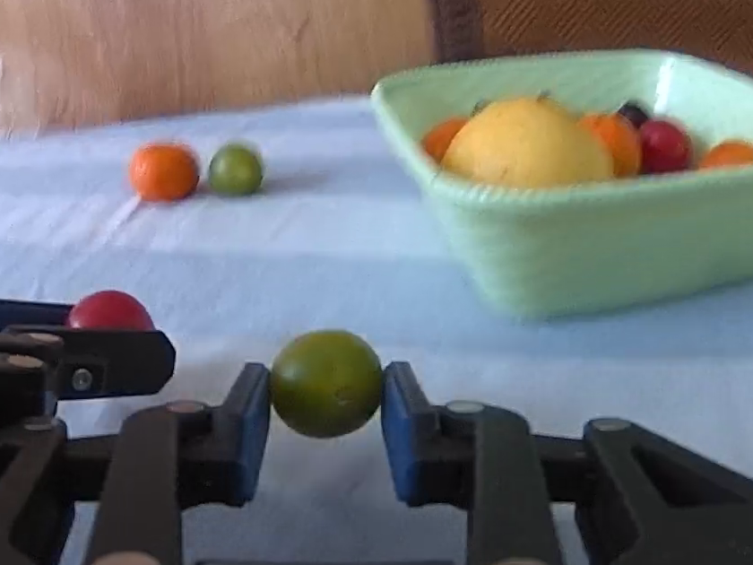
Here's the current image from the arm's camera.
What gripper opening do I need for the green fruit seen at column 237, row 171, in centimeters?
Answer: Around 2.9 cm.
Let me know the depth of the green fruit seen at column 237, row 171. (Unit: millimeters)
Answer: Around 339 mm.
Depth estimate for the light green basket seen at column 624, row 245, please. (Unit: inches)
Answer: Around 7.4 in.
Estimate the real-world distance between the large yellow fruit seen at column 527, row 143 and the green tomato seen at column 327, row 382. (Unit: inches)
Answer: Around 4.6 in.
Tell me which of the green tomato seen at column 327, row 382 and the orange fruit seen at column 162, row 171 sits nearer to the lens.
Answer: The green tomato.
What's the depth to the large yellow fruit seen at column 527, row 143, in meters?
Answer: Around 0.210 m.
